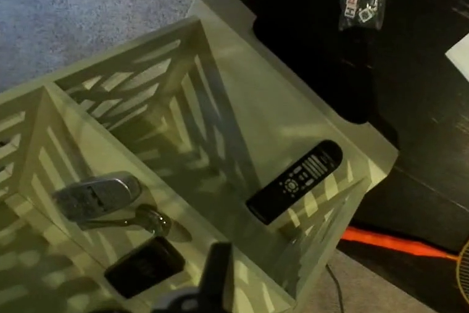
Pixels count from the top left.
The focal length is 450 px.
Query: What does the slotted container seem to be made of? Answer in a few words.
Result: Hard plastic
Query: Please compute the straight-line distance between the remote at [297, 180] and the silver spoon at [152, 220]. (in mm)
Result: ~322 millimeters
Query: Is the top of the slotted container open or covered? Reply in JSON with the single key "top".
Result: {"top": "open"}
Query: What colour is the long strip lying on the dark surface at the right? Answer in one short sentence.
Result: The strip is bright orange-red.
